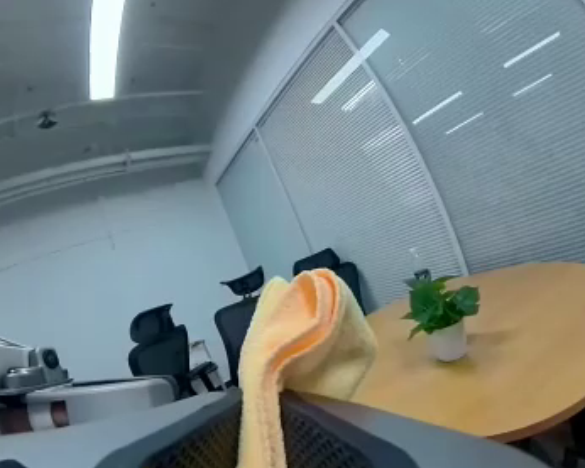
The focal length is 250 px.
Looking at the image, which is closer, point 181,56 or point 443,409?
point 443,409

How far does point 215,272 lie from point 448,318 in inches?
102.30

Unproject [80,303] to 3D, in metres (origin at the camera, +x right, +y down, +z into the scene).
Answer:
(-2.128, 0.661, 1.997)

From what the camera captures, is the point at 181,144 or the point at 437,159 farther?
the point at 181,144

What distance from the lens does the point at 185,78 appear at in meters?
2.701

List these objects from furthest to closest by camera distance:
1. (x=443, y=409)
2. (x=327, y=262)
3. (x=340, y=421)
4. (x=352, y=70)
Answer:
(x=327, y=262)
(x=352, y=70)
(x=443, y=409)
(x=340, y=421)

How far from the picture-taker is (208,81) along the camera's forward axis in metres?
2.604

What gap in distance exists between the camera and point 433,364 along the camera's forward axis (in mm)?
562

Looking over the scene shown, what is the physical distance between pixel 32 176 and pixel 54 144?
23.21 inches

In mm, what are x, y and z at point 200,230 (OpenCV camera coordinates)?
(-1083, -53, 2896)

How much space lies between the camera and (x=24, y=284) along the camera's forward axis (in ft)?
5.735

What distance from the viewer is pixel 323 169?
6.031ft

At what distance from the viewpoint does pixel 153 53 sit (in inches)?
86.93

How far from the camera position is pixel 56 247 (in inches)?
80.48

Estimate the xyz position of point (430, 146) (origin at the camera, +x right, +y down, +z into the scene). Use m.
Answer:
(0.728, -0.470, 1.275)

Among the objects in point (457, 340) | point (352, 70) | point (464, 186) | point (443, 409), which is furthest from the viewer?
point (352, 70)

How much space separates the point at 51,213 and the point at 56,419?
323.0 cm

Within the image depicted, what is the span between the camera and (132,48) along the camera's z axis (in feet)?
6.651

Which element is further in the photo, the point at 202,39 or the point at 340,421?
the point at 202,39

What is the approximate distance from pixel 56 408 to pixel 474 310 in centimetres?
72.4

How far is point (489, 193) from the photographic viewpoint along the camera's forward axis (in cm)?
110.2

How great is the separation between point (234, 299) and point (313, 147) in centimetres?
186.6

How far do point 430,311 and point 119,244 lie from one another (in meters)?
2.871
